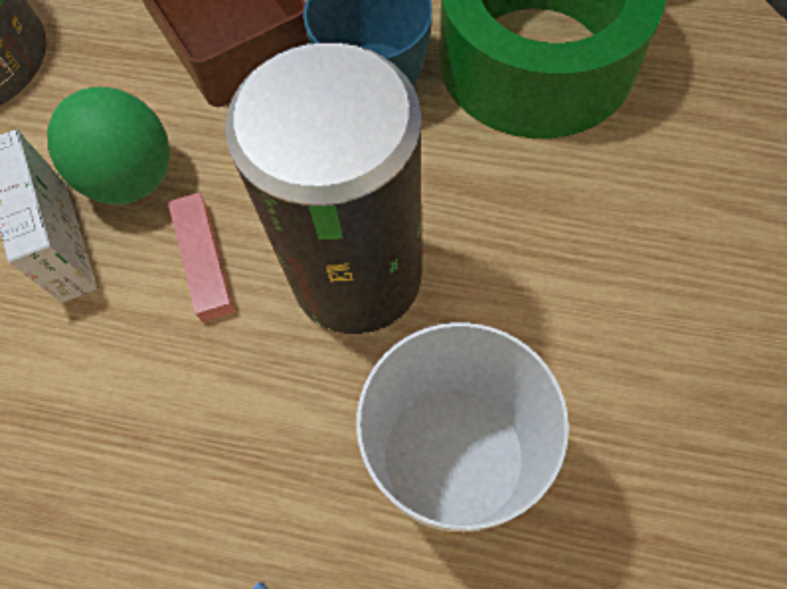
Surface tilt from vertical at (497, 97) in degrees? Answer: About 0 deg
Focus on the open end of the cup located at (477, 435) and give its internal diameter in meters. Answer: About 0.071 m
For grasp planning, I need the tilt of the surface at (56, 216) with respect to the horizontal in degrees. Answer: About 90 deg
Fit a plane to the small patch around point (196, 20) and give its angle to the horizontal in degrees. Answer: About 0 deg
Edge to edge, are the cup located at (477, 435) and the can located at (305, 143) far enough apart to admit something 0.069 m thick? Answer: No
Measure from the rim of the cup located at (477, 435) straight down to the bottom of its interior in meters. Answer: About 0.067 m
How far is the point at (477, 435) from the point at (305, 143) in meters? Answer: About 0.148 m
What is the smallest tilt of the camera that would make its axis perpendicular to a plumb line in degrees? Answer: About 65 deg
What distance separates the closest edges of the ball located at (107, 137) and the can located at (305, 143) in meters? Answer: About 0.077 m
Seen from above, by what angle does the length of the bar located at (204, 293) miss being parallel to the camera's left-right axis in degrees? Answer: About 72 deg
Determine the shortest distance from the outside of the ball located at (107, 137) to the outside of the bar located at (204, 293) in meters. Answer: About 0.009 m
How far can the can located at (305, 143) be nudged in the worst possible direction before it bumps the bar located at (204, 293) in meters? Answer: About 0.031 m
